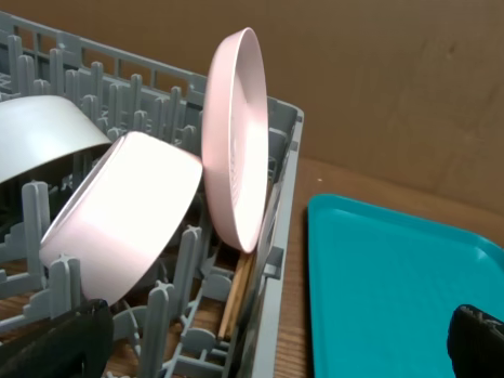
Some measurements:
1. What depth would a depth sensor at the camera report for the teal tray near x=400, y=265? In centimetres, please. Number only.
41.9
2. How far should you strafe to line up with the teal tray near x=400, y=265? In centimetres, please. Number only. Positive means right.
14.1
